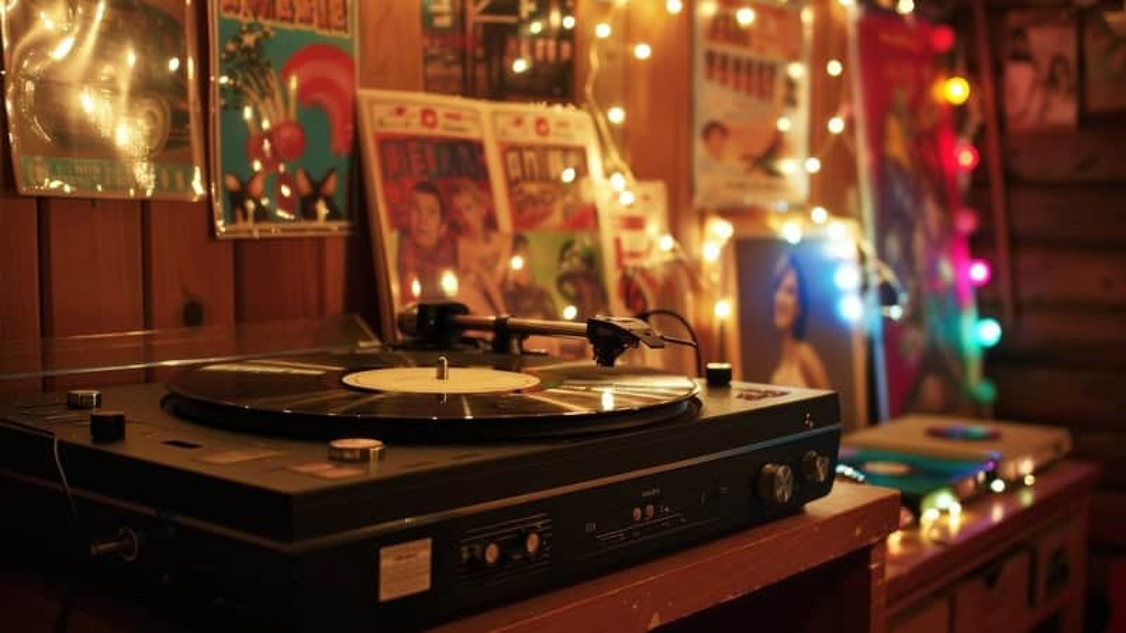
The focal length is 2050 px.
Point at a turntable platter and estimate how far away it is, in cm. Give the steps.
Location: (428, 397)
Edges: (171, 393), (690, 397)
Apparent span = √((690 − 171)² + (397 − 393)²) = 519 px
Real span ≈ 28.2 cm
Depth = focal length × real span / apparent span = 2050 × 28.2 / 519 = 111.4 cm
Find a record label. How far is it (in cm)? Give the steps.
Location: (441, 384)
Edges: (341, 379), (538, 381)
Apparent span = √((538 − 341)² + (381 − 379)²) = 197 px
Real span ≈ 11.2 cm
Depth = focal length × real span / apparent span = 2050 × 11.2 / 197 = 116.5 cm
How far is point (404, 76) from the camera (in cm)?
139.6
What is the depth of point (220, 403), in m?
1.08
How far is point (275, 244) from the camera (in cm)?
132.4
